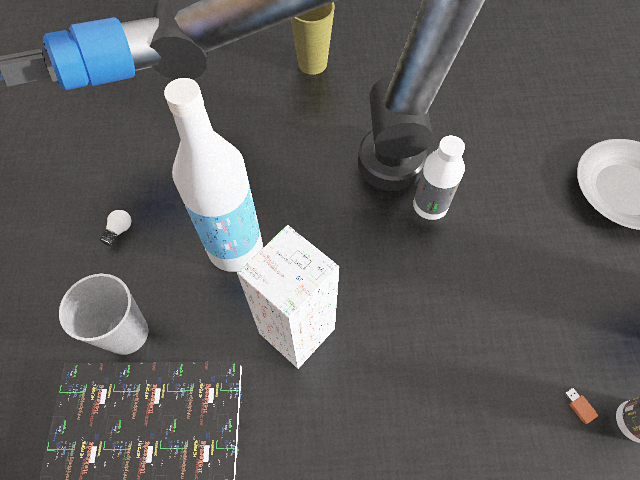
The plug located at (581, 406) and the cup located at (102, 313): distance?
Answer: Roughly 58.5 cm.
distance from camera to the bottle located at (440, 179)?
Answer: Roughly 64.1 cm.
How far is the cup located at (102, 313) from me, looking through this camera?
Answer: Roughly 63.3 cm.
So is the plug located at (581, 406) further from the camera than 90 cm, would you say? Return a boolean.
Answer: False
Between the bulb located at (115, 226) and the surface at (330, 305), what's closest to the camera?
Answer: The surface at (330, 305).
